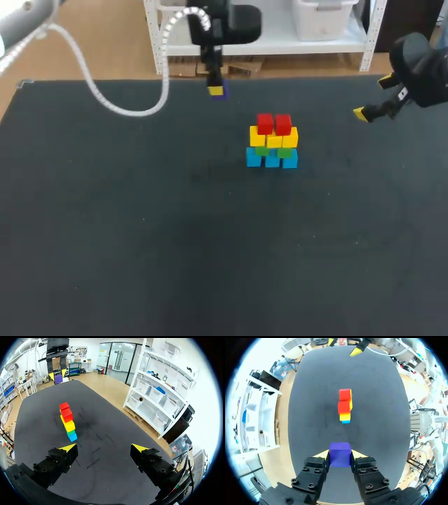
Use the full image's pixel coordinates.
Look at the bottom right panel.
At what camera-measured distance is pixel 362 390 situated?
0.982 feet

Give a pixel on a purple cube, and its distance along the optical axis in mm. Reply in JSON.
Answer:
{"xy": [340, 455], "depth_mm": 88}

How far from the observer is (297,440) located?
31.0 centimetres

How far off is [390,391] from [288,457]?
1.734 metres

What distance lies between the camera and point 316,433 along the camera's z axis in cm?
30.6

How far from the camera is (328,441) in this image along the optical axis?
0.301m

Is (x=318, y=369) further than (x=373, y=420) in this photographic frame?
Yes

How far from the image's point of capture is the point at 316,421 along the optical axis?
1.010 ft

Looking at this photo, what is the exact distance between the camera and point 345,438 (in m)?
0.297

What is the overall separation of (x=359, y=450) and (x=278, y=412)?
1.622 meters

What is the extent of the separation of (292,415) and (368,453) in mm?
409

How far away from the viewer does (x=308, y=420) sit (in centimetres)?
31.1

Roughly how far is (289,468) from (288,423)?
1454mm

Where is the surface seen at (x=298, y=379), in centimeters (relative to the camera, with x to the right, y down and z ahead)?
(-24.7, -26.2, 32.8)

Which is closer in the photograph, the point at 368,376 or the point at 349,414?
the point at 349,414

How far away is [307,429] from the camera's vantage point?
0.309 metres

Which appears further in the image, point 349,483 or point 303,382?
point 303,382

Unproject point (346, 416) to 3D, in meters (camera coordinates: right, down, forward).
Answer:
(0.020, -0.018, 0.210)
